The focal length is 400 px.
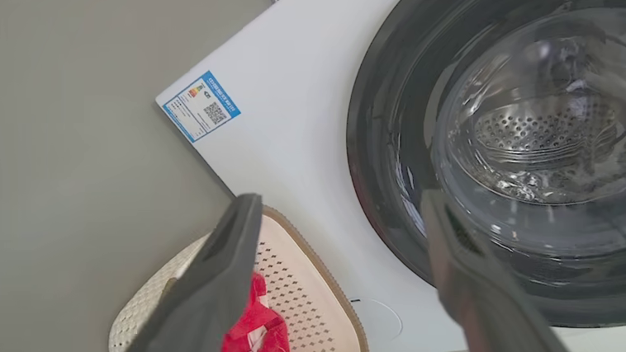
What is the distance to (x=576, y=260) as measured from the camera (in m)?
0.47

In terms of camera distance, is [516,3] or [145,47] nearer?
[516,3]

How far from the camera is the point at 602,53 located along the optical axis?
370mm

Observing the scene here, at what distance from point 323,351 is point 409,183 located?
26.6 cm

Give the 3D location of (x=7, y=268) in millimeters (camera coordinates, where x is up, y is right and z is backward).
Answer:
(-85, -280, -390)

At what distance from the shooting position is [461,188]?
48.9 centimetres

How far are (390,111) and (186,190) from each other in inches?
12.09

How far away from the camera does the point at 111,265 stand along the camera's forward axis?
1.524ft

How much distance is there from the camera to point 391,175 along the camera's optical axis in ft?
1.55

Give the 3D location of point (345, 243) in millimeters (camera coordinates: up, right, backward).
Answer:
(-100, 49, -594)

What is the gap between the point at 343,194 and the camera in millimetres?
543

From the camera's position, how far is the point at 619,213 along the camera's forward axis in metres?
0.44

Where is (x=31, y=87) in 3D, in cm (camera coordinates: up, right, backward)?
(9.7, -30.6, -46.5)

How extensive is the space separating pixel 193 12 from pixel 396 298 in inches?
23.62

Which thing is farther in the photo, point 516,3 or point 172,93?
point 172,93

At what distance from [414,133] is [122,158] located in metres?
0.36

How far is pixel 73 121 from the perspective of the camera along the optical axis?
19.26 inches

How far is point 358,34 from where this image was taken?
0.42m

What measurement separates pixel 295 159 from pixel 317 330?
24.1cm

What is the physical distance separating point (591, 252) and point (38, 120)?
0.65m

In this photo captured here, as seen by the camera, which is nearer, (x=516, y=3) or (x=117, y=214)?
(x=516, y=3)
